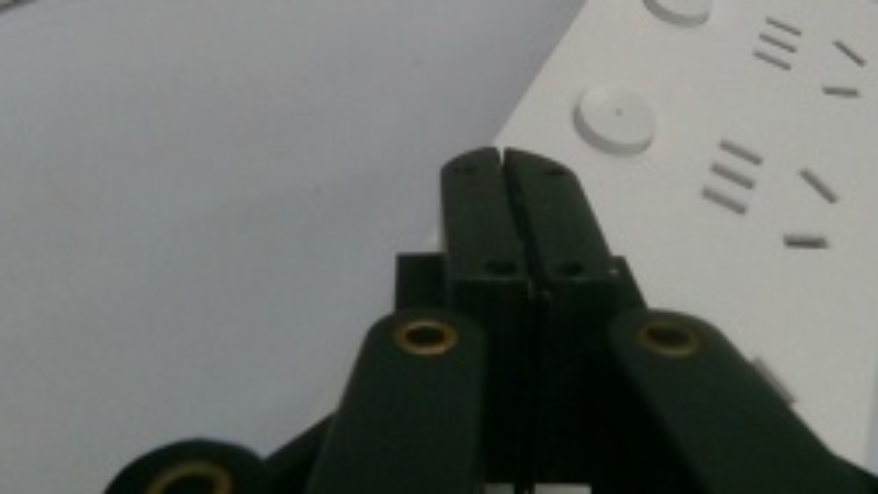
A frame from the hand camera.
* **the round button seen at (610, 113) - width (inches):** 0.5
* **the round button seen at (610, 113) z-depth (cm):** 13.4
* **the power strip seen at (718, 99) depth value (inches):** 5.6
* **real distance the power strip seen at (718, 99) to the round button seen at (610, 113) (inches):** 1.0
